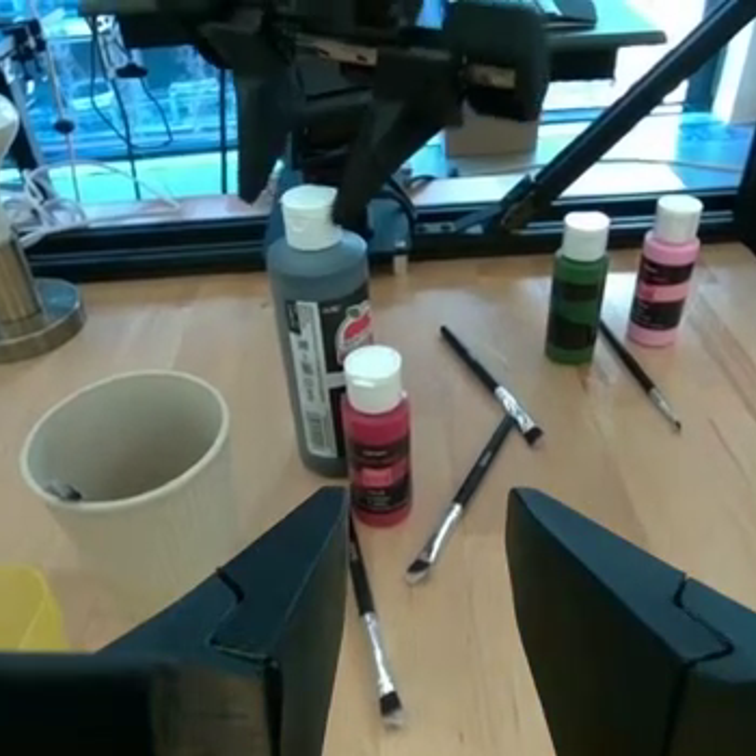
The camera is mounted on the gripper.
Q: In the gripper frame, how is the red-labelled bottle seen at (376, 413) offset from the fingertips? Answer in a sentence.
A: Shift 0.3 cm left, 6.5 cm down and 21.1 cm forward.
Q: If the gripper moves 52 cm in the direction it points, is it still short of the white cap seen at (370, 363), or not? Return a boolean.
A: false
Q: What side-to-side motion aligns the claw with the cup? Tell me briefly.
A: 12.0 cm left or so.
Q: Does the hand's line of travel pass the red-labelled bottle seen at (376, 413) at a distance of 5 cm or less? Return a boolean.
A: false
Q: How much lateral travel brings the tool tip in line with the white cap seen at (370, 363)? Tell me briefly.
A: 0.7 cm left, more or less.
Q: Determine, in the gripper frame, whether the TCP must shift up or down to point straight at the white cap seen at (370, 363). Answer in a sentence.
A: For pointing at the white cap seen at (370, 363), the required vertical shift in the gripper's own frame is down.
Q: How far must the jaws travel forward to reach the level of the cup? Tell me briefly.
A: Approx. 19.9 cm.
